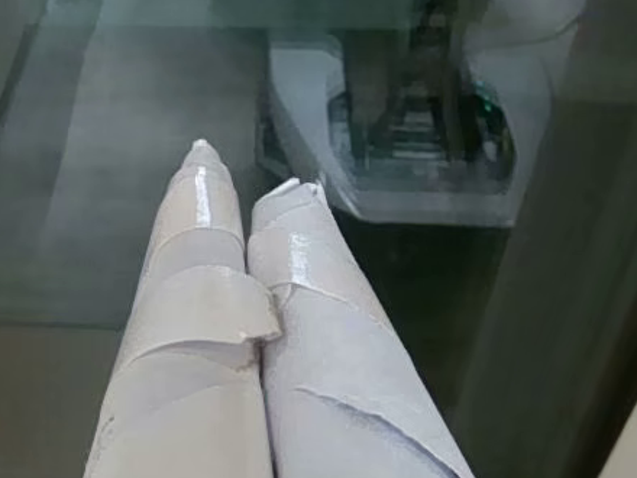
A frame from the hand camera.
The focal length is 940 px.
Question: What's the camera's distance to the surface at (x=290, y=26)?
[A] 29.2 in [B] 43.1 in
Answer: [A] 29.2 in

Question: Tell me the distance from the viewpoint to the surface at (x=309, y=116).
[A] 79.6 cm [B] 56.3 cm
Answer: [A] 79.6 cm

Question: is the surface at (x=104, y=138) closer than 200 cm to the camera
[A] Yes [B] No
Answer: [A] Yes

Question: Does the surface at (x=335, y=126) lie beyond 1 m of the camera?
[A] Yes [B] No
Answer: [B] No

